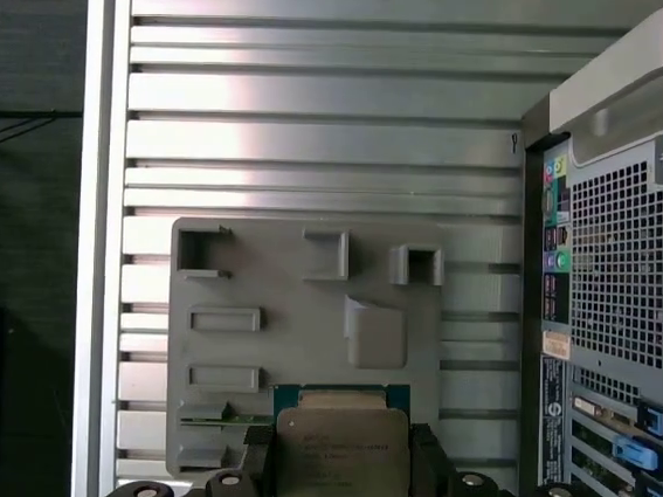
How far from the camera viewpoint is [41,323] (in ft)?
3.882

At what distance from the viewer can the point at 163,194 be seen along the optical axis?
37.9 cm

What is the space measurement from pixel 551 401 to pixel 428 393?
9.4 centimetres

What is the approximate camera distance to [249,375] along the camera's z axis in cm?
35.5

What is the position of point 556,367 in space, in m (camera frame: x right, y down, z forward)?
(0.175, 0.093, 0.364)

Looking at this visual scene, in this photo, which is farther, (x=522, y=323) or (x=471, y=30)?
(x=471, y=30)

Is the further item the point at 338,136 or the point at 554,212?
the point at 338,136

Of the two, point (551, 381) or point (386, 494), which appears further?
point (551, 381)

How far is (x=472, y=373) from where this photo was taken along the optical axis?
0.380 m

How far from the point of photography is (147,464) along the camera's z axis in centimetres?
36.6

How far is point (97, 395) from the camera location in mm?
371

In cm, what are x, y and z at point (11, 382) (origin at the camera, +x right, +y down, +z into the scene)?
(-84.6, 35.4, 117.0)

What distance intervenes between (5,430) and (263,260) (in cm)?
122.5

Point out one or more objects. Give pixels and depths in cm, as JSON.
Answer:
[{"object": "grey tray", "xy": [294, 328], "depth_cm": 36.9}, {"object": "cpu", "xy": [339, 455], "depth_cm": 14.7}, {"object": "pc case", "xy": [620, 269], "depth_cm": 27.7}]

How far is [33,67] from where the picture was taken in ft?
4.088

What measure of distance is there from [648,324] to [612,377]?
4.6 centimetres

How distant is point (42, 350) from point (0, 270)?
9.49 inches

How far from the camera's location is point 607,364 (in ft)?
0.928
